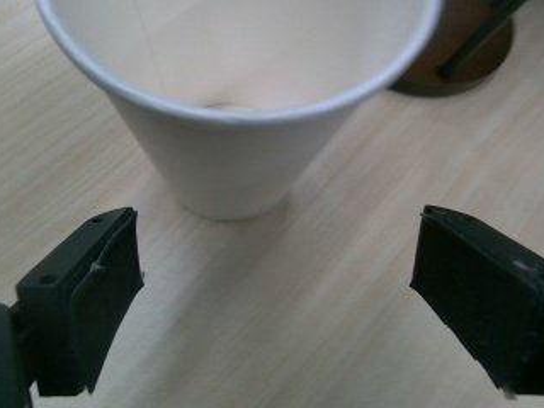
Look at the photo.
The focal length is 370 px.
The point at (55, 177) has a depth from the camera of 6.5 inches.
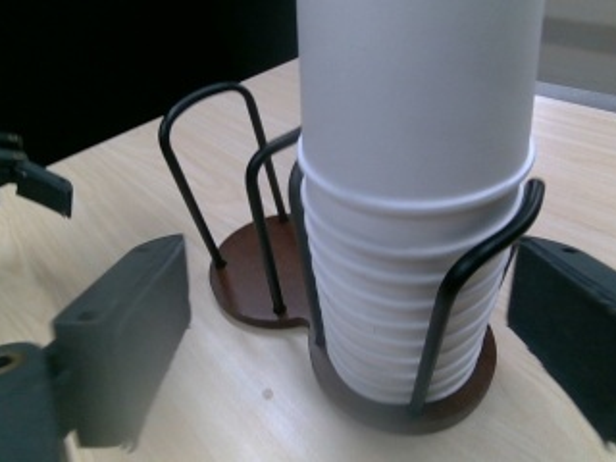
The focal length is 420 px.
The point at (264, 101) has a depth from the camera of 21.7 inches.
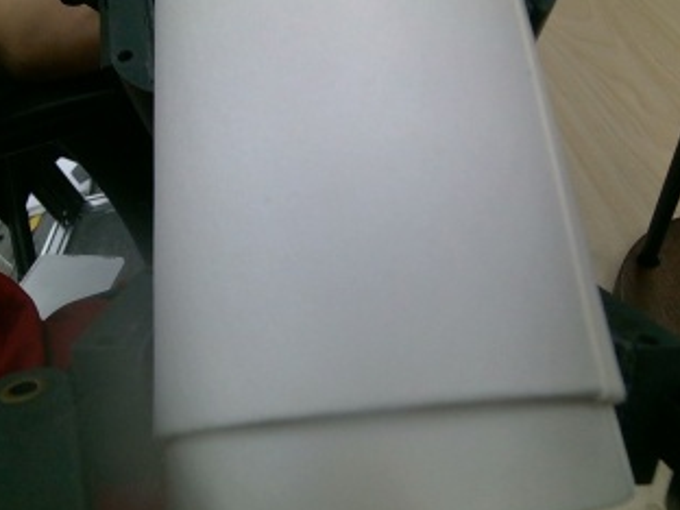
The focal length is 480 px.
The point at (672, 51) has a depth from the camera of 13.1 inches.
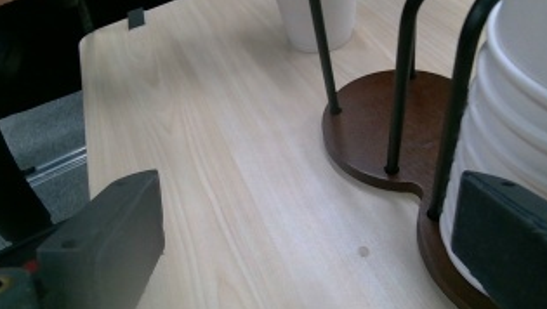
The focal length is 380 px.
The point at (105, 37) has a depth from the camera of 17.6 inches.
